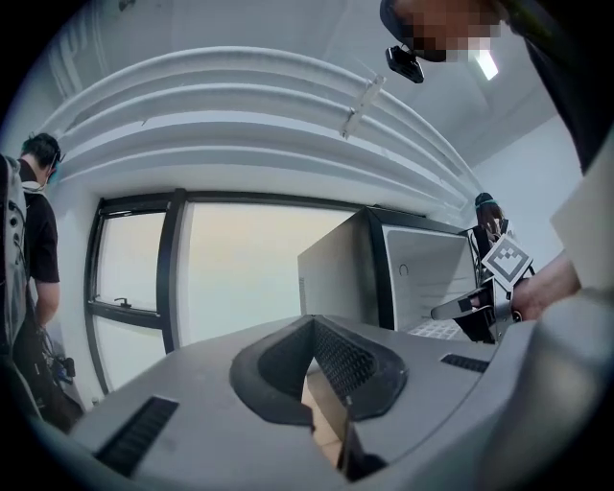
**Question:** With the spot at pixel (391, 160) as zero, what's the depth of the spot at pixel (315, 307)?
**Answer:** -27.4 inches

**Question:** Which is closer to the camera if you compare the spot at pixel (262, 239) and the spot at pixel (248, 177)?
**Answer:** the spot at pixel (248, 177)

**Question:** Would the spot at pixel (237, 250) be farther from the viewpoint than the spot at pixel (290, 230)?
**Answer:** no

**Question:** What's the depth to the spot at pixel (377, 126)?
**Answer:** 27.7 inches

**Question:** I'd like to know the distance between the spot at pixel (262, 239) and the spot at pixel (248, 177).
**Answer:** 16.5 inches

